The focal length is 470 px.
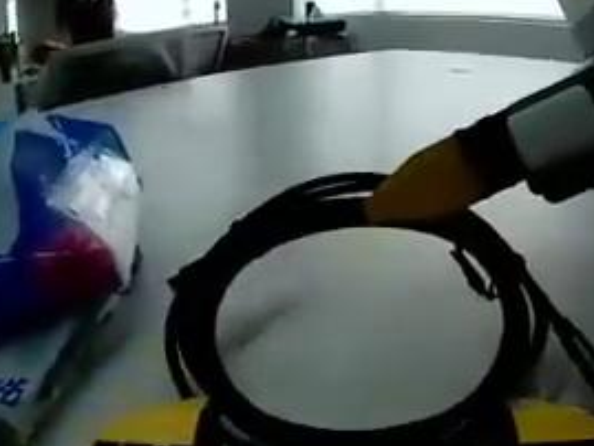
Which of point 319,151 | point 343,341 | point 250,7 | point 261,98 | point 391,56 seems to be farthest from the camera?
point 250,7

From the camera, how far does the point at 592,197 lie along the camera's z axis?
0.283 metres

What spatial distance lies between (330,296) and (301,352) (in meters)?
0.040

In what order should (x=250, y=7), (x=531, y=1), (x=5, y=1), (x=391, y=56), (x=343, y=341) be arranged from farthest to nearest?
(x=5, y=1), (x=250, y=7), (x=531, y=1), (x=391, y=56), (x=343, y=341)

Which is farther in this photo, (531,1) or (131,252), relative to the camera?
(531,1)

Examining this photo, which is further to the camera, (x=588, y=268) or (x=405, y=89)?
(x=405, y=89)

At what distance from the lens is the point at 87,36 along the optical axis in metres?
1.296

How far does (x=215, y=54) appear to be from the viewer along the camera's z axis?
2.755m

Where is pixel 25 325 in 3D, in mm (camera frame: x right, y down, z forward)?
(-116, 44, 170)

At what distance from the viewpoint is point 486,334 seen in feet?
0.566

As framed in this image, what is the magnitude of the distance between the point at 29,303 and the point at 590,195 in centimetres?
34.4

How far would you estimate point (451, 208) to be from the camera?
155mm

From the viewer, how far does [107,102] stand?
35.84 inches

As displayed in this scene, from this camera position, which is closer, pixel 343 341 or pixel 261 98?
pixel 343 341

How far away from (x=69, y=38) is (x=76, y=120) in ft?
4.488

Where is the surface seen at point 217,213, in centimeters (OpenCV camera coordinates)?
(-5.4, -0.6, 31.4)

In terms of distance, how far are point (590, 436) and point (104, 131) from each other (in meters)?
0.249

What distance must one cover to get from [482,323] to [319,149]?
29.2 cm

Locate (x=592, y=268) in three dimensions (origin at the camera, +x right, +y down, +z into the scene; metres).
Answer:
(0.150, 0.026, 0.204)

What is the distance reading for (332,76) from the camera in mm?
970

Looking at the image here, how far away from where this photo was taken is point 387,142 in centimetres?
44.8

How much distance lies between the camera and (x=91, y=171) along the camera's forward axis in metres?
0.205

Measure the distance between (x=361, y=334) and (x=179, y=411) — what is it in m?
0.099
